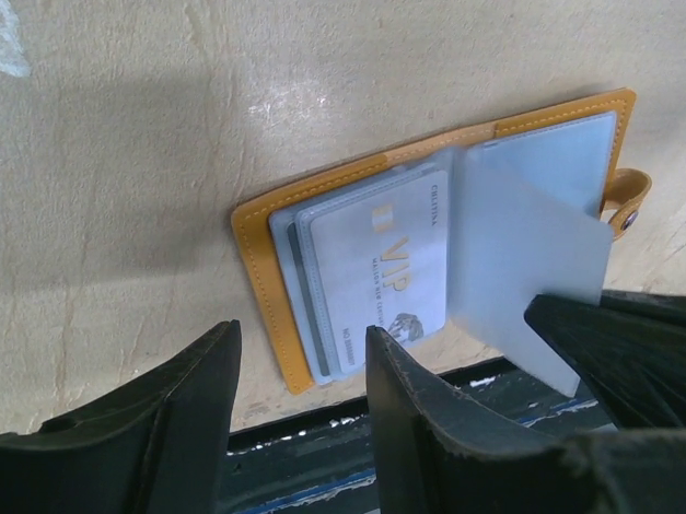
Side of the pale VIP credit card at pixel (380,256) with respect to the end effector: left or right?
Right.
How far must the arm move sideways so the gripper is aligned with the pale blue-grey sleeve at pixel (523,252), in cm? A rough figure will do.
8 cm to the right.
Tool tip moves 2 cm along its heading. Still short of the pale VIP credit card at pixel (380,256) afterwards? Answer yes or no.
Yes.
What's the depth of the pale blue-grey sleeve at pixel (523,252) in this frame, in cm? A rough figure will do.
17 cm.
